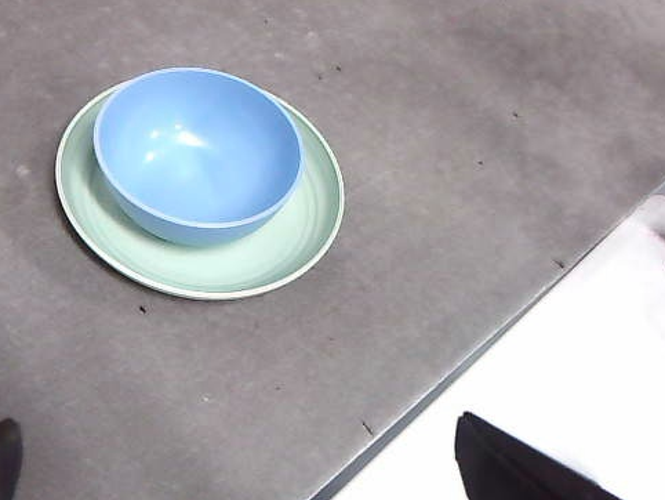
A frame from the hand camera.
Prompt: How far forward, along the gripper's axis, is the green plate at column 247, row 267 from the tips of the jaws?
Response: around 29.8 centimetres

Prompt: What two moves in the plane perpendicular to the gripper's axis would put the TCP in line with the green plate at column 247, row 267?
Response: right 0.4 centimetres, then down 6.9 centimetres

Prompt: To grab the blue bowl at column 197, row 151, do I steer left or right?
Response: left

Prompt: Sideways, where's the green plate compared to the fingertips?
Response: right 0.4 centimetres

